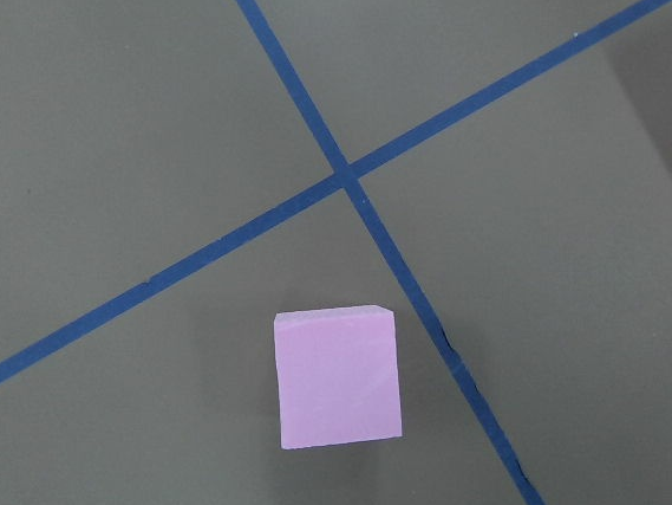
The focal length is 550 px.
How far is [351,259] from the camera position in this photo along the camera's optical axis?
1.096 ft

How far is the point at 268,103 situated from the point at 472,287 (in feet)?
0.553

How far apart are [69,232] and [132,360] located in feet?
0.271

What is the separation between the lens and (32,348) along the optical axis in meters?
0.318

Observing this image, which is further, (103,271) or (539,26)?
(539,26)

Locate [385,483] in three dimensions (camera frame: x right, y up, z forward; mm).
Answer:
(30, -140, 332)

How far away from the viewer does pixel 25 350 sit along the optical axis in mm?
318

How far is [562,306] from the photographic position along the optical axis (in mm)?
343

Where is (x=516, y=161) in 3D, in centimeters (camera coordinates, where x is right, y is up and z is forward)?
(11.4, 5.7, 34.4)

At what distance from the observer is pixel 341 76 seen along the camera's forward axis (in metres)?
0.337

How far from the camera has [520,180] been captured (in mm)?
344

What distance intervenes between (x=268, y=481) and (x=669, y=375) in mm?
262

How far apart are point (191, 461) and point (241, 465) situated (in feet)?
0.095

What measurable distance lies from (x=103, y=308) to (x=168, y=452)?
92 millimetres

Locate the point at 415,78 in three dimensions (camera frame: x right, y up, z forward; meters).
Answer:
(0.049, 0.108, 0.340)

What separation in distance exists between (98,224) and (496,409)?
0.264 meters

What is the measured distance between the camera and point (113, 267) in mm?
323

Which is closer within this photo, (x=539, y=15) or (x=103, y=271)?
(x=103, y=271)

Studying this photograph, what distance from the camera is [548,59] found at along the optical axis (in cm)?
34.6

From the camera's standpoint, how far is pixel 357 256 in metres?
0.334
